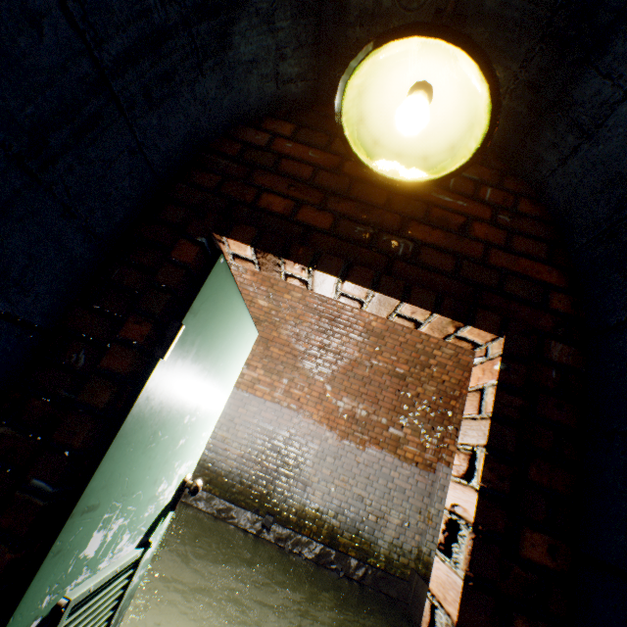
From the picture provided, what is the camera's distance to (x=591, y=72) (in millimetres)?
988

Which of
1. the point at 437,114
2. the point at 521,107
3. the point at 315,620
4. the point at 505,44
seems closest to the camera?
the point at 437,114

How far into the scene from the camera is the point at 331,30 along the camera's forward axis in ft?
3.86

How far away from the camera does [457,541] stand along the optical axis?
0.89 m

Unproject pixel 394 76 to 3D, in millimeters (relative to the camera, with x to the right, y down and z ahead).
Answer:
(253, -739, 979)

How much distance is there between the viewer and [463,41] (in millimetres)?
740

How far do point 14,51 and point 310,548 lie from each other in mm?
5868

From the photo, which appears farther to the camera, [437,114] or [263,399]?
[263,399]

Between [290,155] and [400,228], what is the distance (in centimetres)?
57

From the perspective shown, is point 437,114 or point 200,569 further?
point 200,569

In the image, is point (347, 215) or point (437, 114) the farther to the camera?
point (347, 215)

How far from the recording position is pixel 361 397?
18.5 feet

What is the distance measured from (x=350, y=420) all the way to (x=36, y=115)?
5.49m

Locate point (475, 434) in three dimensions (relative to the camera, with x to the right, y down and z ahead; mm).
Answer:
(516, 385, 997)

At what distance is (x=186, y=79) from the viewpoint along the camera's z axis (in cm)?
108

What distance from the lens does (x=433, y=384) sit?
219 inches

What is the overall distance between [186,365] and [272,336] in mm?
4580

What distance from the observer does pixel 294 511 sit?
504cm

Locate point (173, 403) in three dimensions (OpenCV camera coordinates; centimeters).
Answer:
(-58, 37, 130)

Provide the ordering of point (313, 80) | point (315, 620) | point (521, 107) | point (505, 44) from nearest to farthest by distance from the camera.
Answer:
point (505, 44), point (521, 107), point (313, 80), point (315, 620)

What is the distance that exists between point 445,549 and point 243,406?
5006 millimetres

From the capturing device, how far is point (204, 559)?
160 inches

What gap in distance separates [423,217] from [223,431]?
522 centimetres
